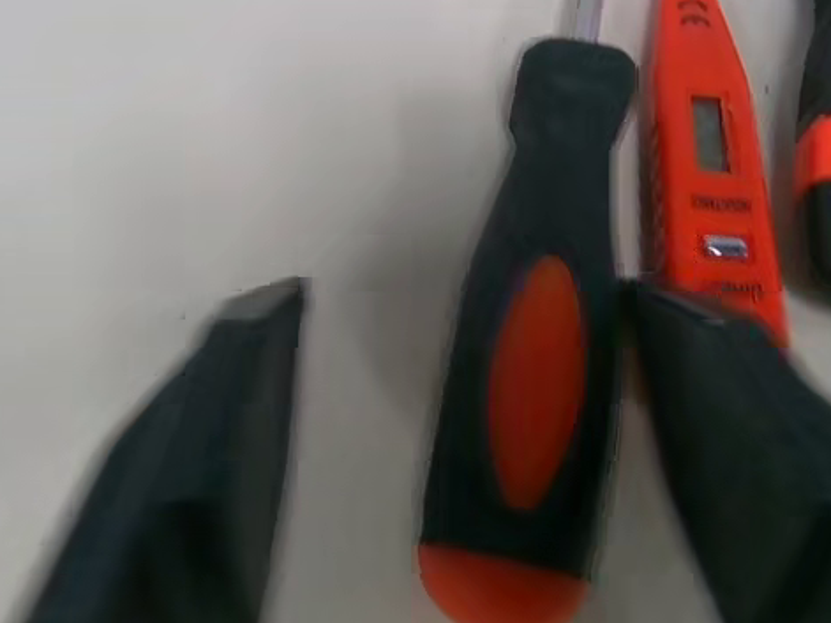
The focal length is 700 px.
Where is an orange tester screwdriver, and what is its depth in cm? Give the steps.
Location: (711, 235)
Edges: (647, 126), (752, 109)
Span in pixels = sqrt((752 - 647)^2 + (126 - 109)^2) = 106 px
Physical span ≈ 1.7 cm
Depth = focal length * physical span / span in pixels = 700 * 1.7 / 106 = 11.2 cm
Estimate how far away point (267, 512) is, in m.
0.08
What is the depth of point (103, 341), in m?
0.11
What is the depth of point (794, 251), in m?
0.11
